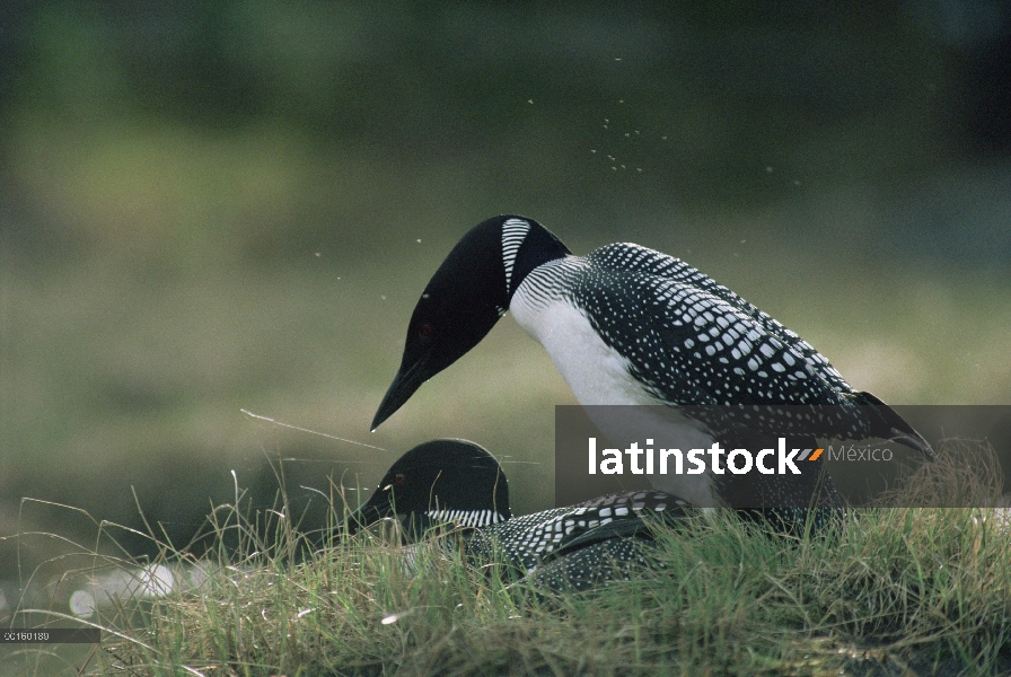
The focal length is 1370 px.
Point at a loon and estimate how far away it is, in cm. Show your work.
Position in the image: (647, 350)
Opposite edges: (434, 278), (931, 454)
Span in pixels = √((931 − 434)² + (454 − 278)²) = 527 px
Actual span ≈ 51.0 cm
Distance = focal length × actual span / span in pixels = 1370 × 51.0 / 527 = 132.6 cm
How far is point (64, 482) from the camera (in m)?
1.76
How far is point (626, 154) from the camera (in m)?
1.71
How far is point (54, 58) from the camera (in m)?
1.78
